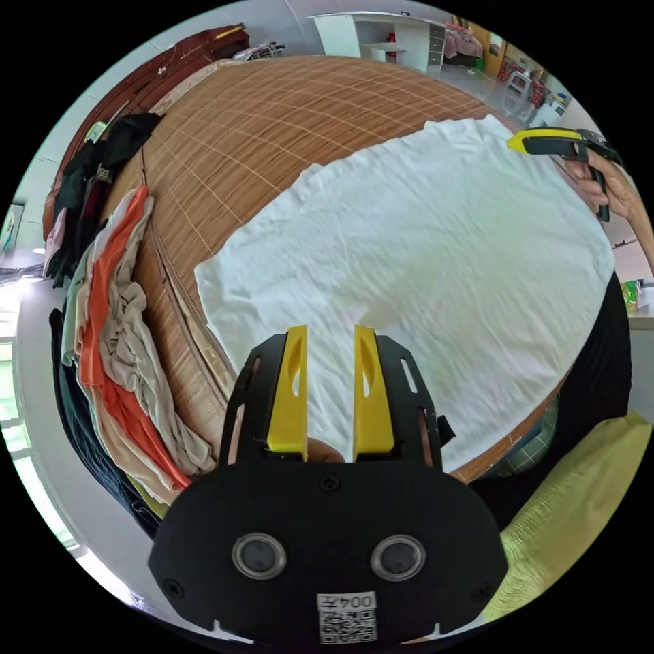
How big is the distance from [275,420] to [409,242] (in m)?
0.220

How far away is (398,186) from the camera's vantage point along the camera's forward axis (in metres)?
0.193

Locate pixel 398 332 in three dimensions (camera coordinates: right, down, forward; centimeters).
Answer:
(7.4, -0.1, 19.7)

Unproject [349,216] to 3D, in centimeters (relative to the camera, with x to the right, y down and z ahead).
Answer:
(2.5, -14.3, 21.0)

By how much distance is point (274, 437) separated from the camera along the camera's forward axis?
63mm

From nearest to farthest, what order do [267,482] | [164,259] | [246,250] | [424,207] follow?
[267,482] < [424,207] < [246,250] < [164,259]

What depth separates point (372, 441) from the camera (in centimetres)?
6.2

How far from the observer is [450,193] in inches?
7.16

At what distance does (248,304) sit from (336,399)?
165 mm

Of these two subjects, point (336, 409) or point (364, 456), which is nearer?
point (364, 456)

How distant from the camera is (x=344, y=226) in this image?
0.212 meters

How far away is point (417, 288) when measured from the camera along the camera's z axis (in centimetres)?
19.5

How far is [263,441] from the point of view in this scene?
6.1 centimetres

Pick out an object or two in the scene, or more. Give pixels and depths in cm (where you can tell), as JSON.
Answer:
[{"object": "bamboo mat", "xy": [272, 115]}, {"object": "white short sleeve shirt", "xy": [423, 272], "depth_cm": 19.4}, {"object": "white desk", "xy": [382, 37]}]

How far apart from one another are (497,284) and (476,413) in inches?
5.96

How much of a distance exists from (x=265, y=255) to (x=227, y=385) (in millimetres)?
202

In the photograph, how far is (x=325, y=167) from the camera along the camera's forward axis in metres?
0.211
